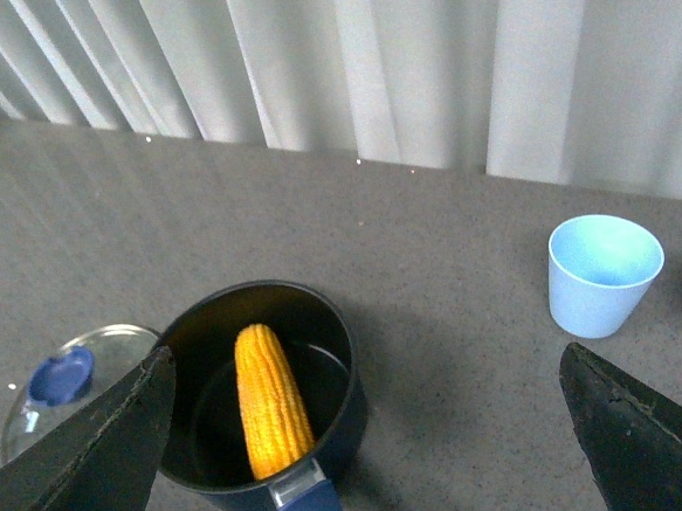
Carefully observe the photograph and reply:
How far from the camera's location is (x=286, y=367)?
376 mm

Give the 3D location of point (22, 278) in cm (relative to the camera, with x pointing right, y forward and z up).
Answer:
(-41.4, 59.0, -3.1)

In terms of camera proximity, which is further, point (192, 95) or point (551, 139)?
point (192, 95)

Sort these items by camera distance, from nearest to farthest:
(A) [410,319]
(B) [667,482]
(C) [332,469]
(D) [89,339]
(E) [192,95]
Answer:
(B) [667,482]
(C) [332,469]
(A) [410,319]
(D) [89,339]
(E) [192,95]

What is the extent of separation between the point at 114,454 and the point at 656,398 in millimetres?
92

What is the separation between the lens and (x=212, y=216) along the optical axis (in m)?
0.61

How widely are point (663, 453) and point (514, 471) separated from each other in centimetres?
29.8

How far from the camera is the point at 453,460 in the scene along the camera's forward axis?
13.69 inches

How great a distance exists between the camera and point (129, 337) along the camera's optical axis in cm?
48.3

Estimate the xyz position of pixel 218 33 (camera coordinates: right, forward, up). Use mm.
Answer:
(-162, 605, 293)

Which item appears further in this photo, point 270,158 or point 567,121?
point 270,158

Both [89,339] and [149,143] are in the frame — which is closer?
[89,339]

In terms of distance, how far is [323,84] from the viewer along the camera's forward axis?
62.4 centimetres

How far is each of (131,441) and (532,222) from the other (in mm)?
491

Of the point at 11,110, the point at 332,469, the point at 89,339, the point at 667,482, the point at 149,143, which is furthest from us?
the point at 11,110

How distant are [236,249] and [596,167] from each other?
0.43 meters

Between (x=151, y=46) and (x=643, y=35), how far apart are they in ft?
2.01

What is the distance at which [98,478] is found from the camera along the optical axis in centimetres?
7.0

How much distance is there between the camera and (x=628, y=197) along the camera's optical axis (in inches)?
19.81

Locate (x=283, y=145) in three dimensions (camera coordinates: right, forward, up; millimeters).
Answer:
(-87, 700, 166)

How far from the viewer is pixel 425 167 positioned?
60.5 cm

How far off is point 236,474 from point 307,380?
0.09m

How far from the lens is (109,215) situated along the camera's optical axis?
0.66 m
